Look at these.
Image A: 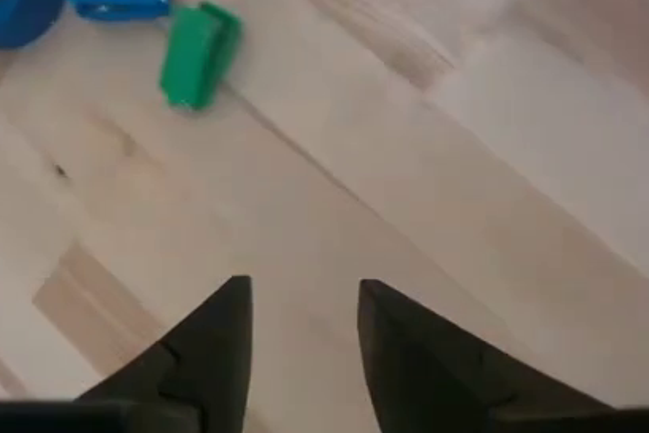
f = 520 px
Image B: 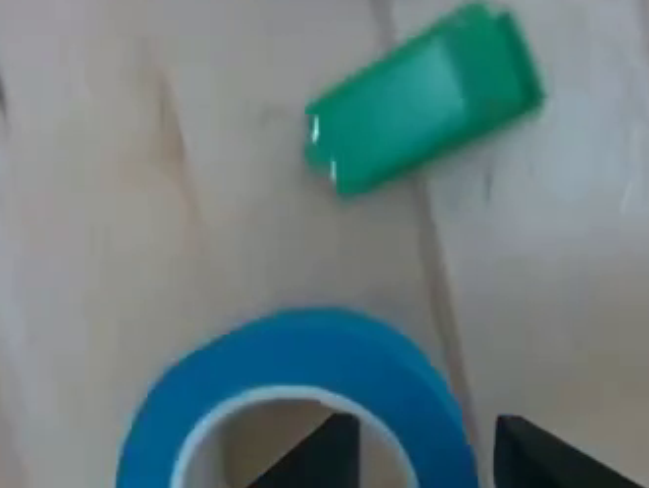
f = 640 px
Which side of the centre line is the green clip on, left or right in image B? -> right
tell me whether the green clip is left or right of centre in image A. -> left
